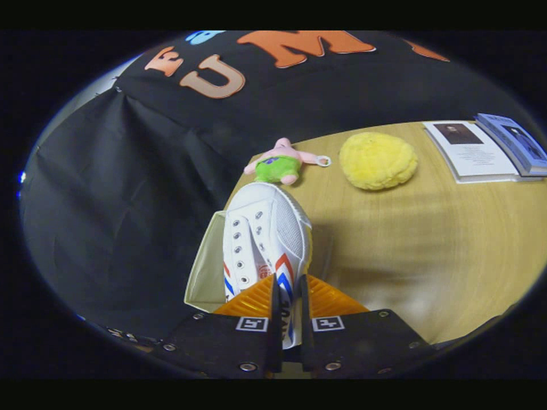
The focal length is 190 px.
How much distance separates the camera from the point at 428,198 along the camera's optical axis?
0.848 ft

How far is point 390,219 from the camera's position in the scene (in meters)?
0.293

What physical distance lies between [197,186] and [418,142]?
1148mm

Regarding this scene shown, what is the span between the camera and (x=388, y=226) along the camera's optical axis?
289mm

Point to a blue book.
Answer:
[517,142]

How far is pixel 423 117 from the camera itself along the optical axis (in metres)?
0.443

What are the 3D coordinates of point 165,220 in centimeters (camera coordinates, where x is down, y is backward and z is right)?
(9.4, -93.9, -62.1)

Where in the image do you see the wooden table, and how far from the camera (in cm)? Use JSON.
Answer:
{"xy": [434, 245], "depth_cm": 21.5}

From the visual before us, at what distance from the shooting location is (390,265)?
253mm

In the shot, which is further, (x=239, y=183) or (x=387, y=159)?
(x=239, y=183)

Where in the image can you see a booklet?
(471, 151)

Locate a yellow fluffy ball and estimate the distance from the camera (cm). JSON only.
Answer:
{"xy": [378, 160], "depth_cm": 28.3}

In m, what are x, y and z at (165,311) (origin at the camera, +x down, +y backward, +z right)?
(0.719, -0.811, -0.682)

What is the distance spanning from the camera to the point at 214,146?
3.308 feet

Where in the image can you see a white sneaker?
(263, 239)

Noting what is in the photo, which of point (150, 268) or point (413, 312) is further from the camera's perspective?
point (150, 268)

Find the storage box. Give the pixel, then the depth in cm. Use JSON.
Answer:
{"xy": [203, 267], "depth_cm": 35.5}

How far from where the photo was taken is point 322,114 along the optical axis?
2.101 ft

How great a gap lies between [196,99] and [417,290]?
105.0cm

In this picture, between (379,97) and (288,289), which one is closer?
(288,289)

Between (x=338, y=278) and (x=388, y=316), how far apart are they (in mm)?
274

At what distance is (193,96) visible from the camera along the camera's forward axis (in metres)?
0.663

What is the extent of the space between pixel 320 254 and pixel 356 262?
7.8 cm
